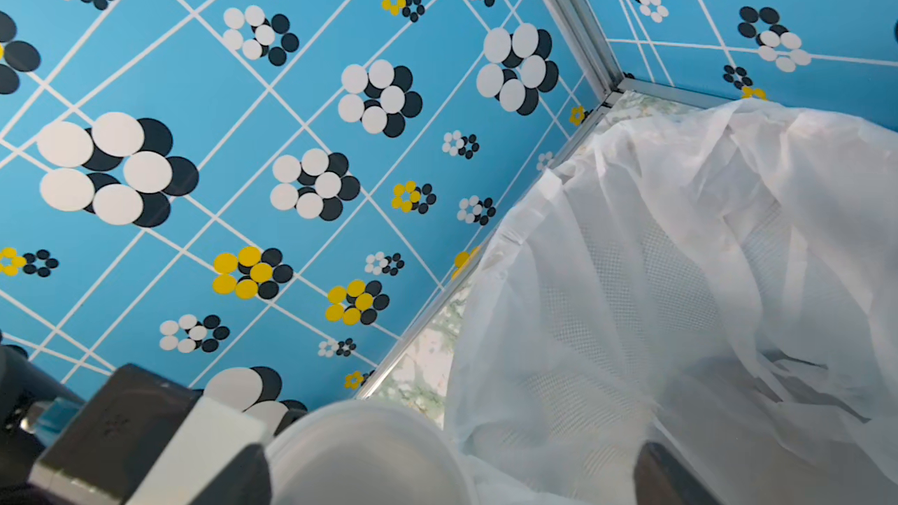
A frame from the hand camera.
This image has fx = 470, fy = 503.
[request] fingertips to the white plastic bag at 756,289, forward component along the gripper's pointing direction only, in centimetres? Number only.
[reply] 20.7
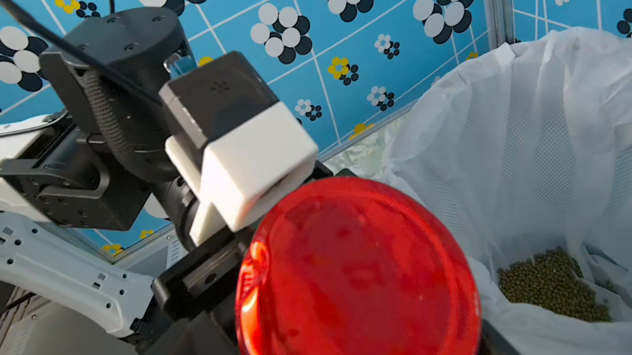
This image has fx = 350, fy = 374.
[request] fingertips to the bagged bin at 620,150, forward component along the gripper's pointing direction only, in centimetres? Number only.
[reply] 20.9
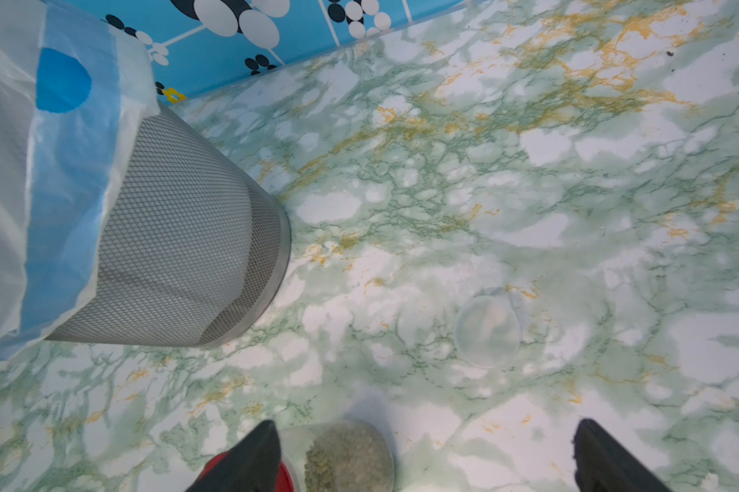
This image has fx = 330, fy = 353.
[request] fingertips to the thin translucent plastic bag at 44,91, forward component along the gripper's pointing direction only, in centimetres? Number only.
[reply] 9.3
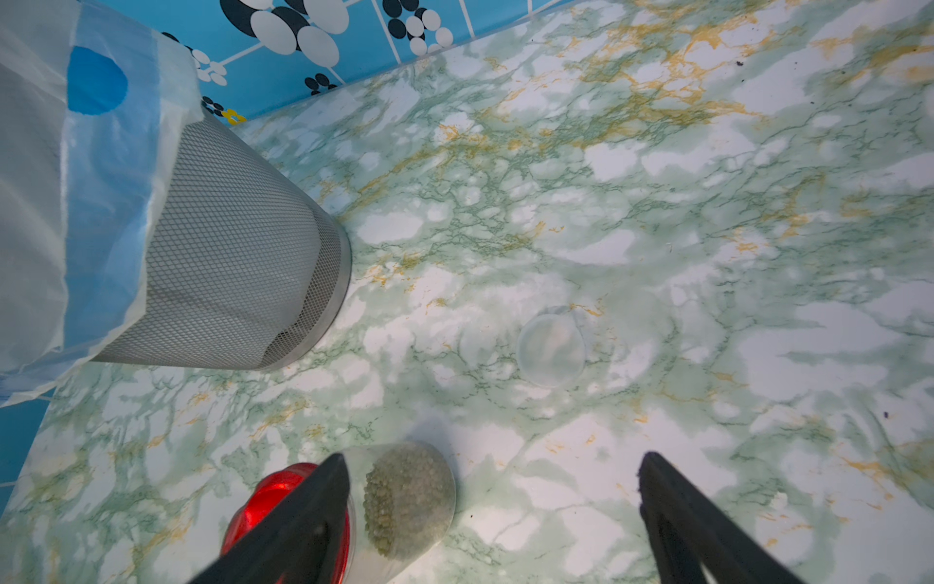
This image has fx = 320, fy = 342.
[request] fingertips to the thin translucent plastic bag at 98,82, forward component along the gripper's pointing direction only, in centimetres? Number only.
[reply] 9.6
